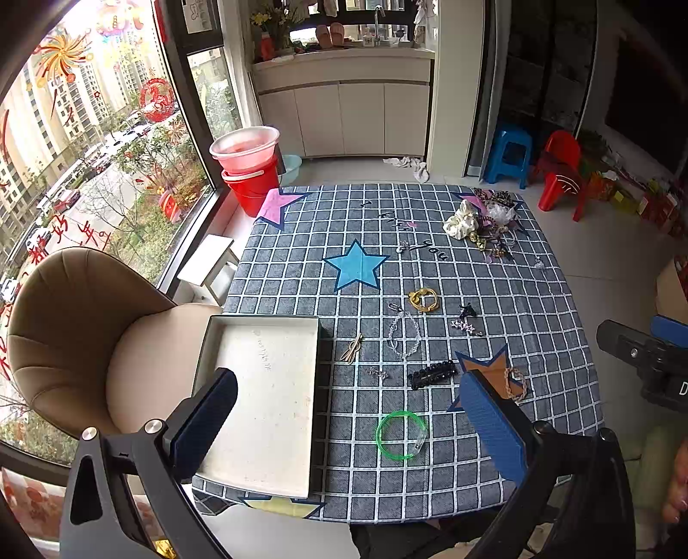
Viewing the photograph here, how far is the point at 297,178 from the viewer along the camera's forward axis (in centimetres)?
169.7

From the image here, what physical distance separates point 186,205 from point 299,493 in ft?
4.71

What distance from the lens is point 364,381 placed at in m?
0.40

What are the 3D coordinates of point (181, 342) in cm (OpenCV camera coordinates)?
(-43.4, 12.7, 59.3)

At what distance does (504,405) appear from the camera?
7.9 centimetres

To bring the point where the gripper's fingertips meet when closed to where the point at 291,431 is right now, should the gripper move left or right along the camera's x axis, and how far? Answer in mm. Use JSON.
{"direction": "left", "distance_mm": 85}

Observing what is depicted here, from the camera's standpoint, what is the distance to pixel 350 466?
12.99 inches

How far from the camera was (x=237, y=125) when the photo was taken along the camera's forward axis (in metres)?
1.49

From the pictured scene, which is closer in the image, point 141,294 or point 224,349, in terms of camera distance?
point 224,349

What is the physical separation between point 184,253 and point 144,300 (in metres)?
0.61

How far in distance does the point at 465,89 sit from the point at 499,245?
1.26 metres

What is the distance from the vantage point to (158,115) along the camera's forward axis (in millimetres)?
817

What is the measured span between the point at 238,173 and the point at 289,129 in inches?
24.58

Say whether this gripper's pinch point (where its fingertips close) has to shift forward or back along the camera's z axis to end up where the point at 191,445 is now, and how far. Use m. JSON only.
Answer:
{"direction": "back", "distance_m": 0.062}

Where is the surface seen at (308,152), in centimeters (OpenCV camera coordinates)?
(-27.8, -103.5, 172.3)

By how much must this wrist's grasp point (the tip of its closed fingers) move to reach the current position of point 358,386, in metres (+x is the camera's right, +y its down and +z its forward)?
(0.018, 0.110, 0.268)

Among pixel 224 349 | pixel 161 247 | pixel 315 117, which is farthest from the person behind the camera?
pixel 315 117

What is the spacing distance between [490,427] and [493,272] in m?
0.50

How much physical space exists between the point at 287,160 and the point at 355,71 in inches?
31.29

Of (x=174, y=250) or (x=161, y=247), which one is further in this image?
(x=174, y=250)

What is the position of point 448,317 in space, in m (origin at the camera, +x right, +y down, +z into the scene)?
(0.182, 0.041, 0.455)

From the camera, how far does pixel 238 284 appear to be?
52.5cm

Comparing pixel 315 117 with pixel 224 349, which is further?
pixel 315 117

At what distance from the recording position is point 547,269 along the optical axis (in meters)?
0.50

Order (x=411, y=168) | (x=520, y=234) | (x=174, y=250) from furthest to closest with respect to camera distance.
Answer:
(x=411, y=168) → (x=174, y=250) → (x=520, y=234)

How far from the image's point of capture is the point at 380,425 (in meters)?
0.35

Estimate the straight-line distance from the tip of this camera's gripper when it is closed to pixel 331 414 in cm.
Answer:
28.9
